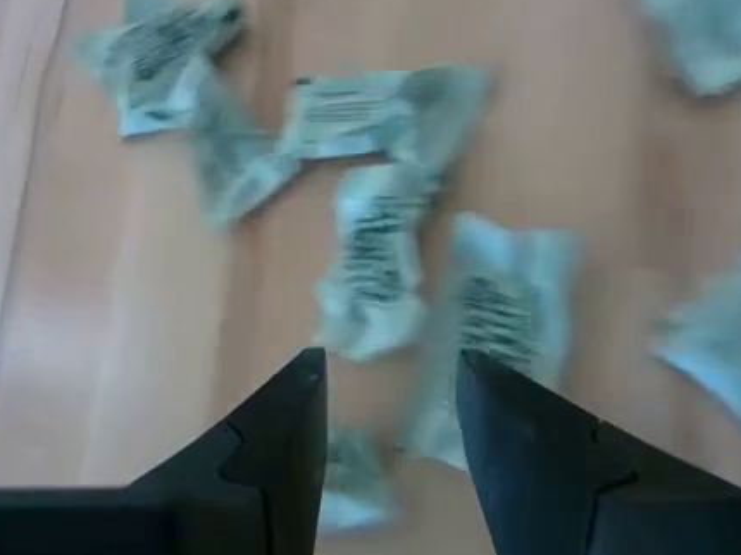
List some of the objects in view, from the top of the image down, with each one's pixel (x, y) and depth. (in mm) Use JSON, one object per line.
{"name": "light green packet", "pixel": [240, 168], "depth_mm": 165}
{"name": "light green packet", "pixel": [507, 299], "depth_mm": 128}
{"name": "light green packet", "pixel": [359, 493], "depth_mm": 134}

